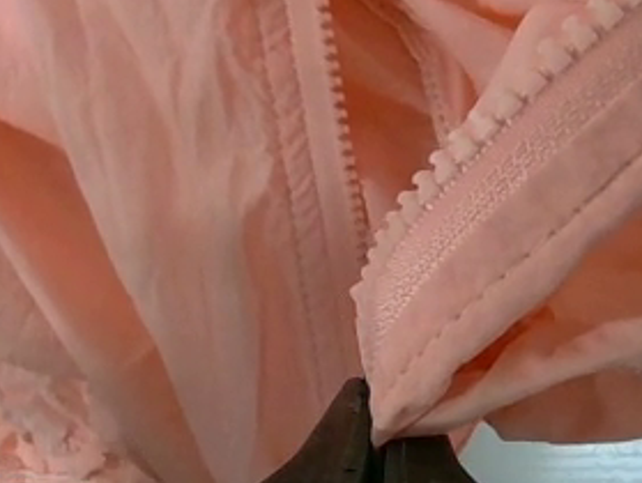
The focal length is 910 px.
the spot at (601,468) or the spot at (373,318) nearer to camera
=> The spot at (373,318).
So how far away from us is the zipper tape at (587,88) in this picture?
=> ~11.9 cm.
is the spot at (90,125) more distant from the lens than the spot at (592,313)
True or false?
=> True.
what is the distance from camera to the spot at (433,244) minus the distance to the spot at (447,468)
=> ~2.1 cm.
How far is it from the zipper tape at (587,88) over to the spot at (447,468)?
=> ~5.4 cm.
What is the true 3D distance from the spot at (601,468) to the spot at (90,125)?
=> ~14.4 cm.
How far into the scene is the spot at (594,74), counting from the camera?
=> ~11.9 cm.
